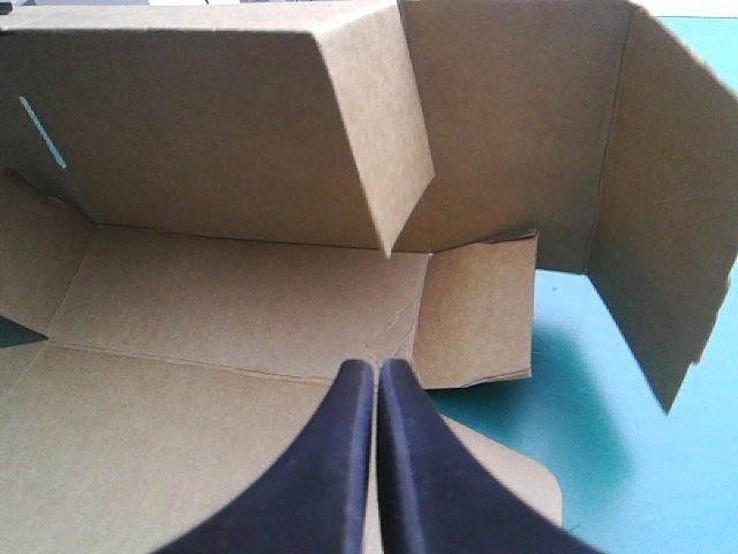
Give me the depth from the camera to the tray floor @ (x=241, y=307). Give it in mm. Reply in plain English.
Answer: I'd estimate 402 millimeters.
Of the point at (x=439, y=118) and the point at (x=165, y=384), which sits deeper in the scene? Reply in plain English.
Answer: The point at (x=165, y=384) is the farther one.
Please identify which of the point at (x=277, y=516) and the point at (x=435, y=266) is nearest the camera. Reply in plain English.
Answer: the point at (x=277, y=516)
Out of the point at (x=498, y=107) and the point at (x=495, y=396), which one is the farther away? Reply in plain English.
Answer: The point at (x=495, y=396), it's more distant.
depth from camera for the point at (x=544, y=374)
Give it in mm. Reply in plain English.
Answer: Close to 360 millimeters.
